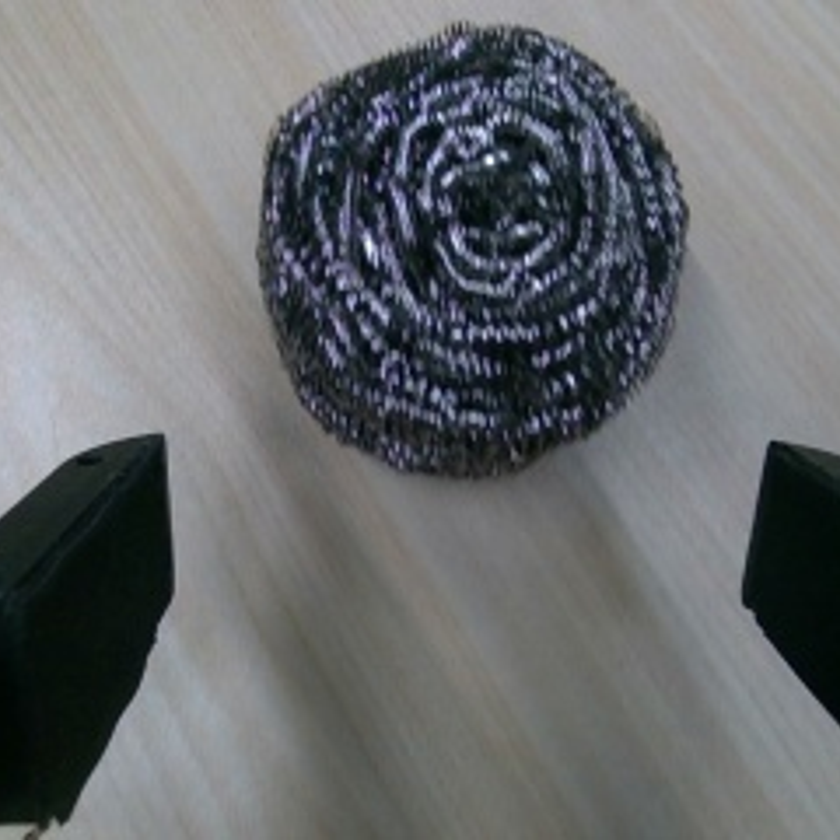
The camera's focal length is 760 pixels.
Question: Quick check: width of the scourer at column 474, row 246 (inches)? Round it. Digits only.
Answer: 2

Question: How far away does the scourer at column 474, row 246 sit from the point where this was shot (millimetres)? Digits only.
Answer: 93

